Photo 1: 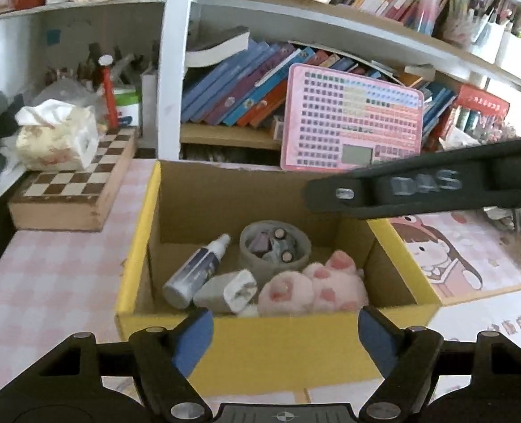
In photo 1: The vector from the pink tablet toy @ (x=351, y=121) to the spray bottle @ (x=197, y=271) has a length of 0.461 m.
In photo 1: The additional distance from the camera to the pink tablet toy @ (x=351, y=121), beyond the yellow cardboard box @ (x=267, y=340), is 0.426 m.
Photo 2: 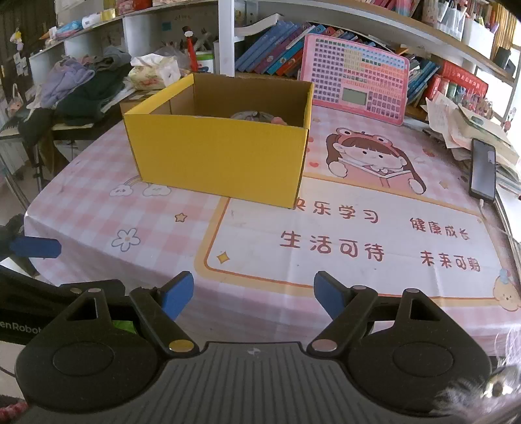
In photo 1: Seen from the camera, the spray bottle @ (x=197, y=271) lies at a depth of 0.344 m.
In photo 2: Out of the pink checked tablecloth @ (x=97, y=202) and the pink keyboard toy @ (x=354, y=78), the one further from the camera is the pink keyboard toy.
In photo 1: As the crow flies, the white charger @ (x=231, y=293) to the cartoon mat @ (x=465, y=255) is 0.425 m.
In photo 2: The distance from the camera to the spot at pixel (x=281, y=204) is 0.321 m.
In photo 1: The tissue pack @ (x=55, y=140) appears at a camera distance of 0.407 m.
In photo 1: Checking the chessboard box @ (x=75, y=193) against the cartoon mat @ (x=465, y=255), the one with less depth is the chessboard box.
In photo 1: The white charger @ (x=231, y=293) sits 0.306 m from the camera.
